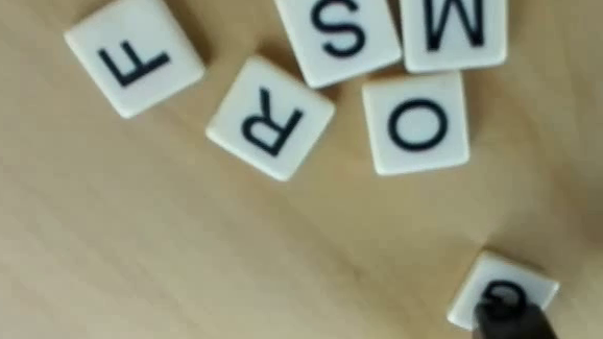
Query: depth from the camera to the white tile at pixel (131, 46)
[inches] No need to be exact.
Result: 5
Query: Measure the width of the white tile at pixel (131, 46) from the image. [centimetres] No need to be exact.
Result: 2
